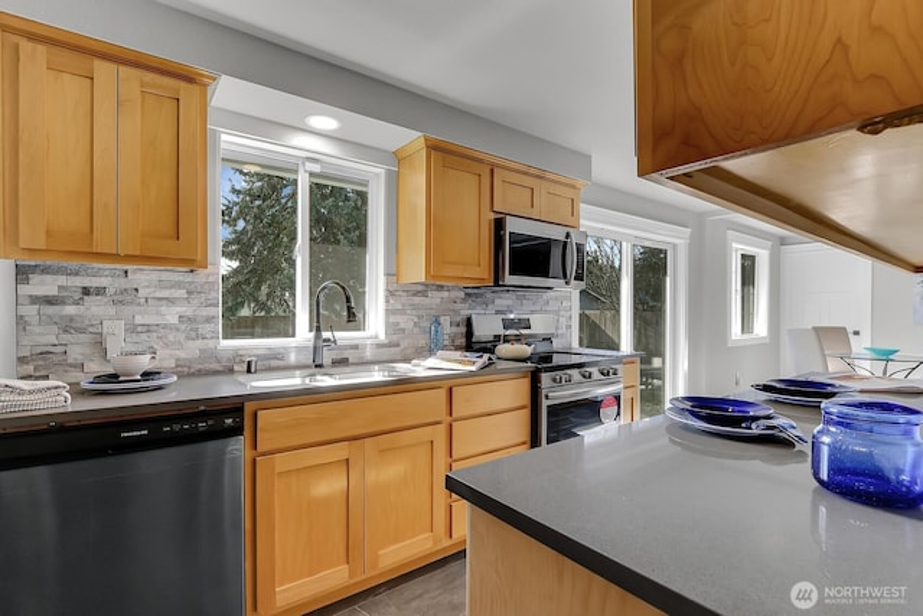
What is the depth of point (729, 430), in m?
1.089
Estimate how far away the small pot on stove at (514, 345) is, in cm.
297.7
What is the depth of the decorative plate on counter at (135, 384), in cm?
174.9
